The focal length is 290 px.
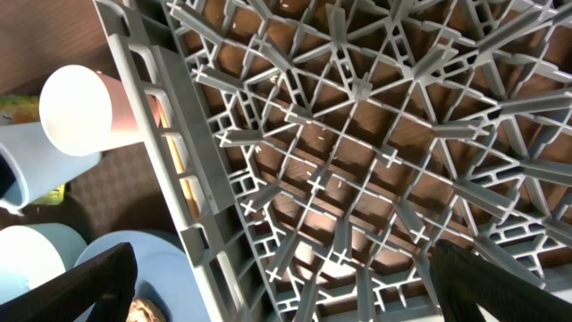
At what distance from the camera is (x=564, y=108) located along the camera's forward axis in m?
0.219

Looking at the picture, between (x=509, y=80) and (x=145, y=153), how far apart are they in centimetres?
36.1

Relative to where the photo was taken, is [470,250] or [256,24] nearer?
[470,250]

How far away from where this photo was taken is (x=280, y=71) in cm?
26.7

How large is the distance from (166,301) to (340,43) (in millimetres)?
339

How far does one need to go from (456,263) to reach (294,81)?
0.223 metres

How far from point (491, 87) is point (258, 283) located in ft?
0.920

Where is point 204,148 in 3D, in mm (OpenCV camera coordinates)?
(-75, -11, 277)

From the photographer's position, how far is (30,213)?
0.380m

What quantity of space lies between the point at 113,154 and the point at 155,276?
0.153 meters

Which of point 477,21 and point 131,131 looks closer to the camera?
point 477,21

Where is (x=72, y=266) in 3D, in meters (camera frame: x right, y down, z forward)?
(-0.237, 0.120, 0.324)

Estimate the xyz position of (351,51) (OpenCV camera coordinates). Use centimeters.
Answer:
(6.2, -9.8, 26.2)

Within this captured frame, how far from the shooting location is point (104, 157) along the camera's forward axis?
34.5 centimetres

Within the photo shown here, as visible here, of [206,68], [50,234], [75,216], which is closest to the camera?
[206,68]

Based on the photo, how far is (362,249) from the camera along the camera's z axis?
282 millimetres

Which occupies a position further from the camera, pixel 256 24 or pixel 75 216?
pixel 75 216

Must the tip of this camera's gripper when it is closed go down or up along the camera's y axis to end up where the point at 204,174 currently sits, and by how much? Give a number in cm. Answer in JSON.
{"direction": "up", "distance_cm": 2.1}

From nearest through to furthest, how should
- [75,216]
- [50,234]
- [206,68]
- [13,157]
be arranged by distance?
1. [206,68]
2. [13,157]
3. [50,234]
4. [75,216]

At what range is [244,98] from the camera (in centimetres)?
28.8

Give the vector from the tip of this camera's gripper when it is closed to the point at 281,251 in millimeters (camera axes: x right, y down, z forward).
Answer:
(-1, 43, 148)

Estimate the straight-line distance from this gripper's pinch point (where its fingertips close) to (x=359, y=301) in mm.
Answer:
164

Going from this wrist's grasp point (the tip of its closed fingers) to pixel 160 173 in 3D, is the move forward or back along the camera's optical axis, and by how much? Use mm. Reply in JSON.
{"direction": "forward", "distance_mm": 123}

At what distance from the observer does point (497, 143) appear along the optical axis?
9.54 inches

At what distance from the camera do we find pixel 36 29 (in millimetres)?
356

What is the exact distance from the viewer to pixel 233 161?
30.5 cm

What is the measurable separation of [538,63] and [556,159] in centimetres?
8.1
